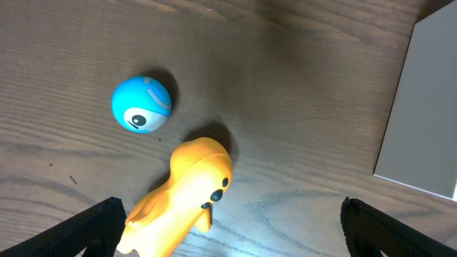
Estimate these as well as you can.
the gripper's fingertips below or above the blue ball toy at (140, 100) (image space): below
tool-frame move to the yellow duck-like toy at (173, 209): left 51 mm / down 86 mm / forward 86 mm
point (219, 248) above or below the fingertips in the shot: below
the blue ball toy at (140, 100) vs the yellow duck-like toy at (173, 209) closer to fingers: the yellow duck-like toy
